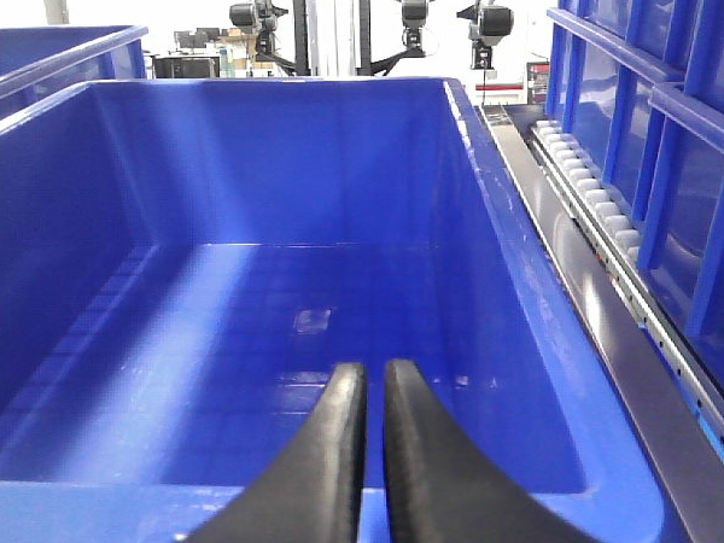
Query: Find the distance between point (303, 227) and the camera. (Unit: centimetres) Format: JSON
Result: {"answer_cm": 62.2}
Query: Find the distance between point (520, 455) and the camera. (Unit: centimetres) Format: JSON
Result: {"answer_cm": 23.0}
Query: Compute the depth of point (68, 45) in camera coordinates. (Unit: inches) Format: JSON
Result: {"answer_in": 39.8}
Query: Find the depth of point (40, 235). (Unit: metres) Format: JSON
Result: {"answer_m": 0.467}
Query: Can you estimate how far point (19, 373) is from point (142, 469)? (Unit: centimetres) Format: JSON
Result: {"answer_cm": 13.7}
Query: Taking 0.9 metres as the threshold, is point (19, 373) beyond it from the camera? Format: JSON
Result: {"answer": false}
